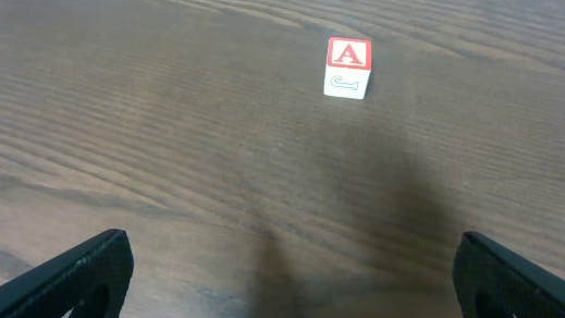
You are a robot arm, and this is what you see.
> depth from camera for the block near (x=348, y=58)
240 mm.
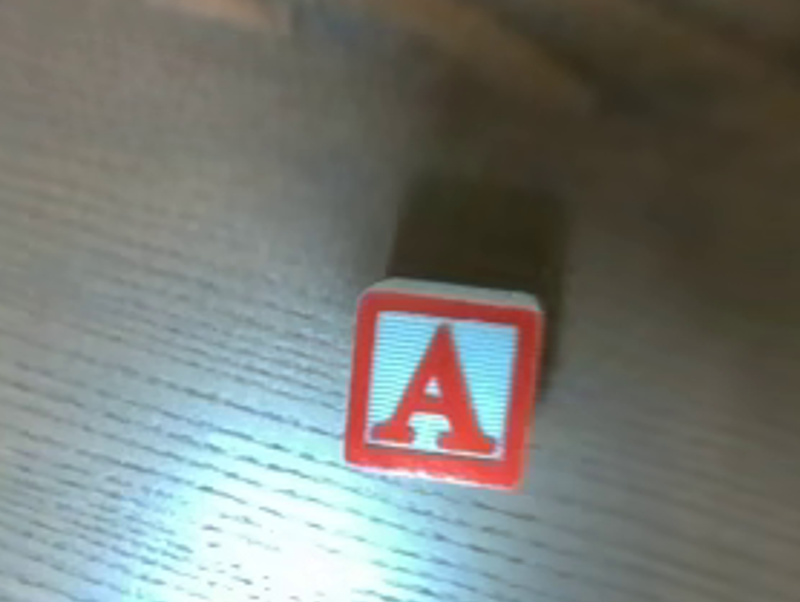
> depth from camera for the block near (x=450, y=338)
149 mm.
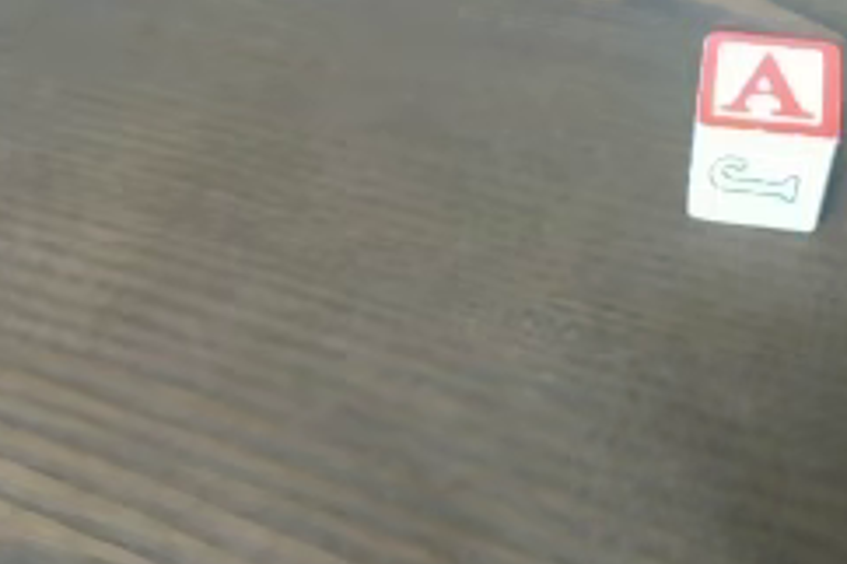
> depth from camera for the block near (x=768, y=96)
240 mm.
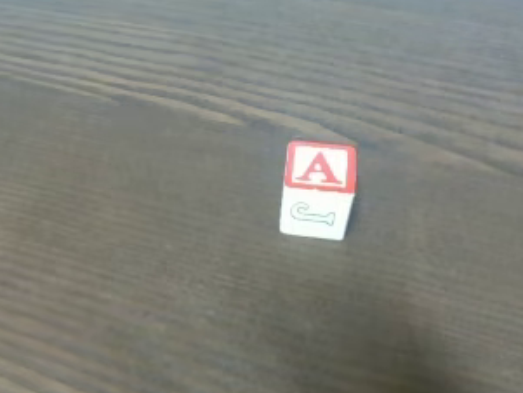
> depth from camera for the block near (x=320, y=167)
242 mm.
